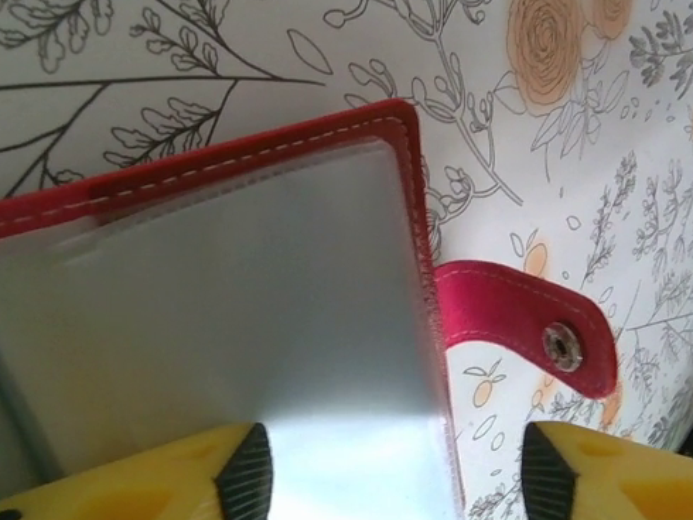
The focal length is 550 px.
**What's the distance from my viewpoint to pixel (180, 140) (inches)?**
Around 3.4 inches

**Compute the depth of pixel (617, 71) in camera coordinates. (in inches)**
Around 7.0 inches

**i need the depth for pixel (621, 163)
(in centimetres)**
Around 19.2 centimetres

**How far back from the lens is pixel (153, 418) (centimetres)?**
Around 8.1 centimetres

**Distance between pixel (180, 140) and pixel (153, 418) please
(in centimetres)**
Around 4.2 centimetres

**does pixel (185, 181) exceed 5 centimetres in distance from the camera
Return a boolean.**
True

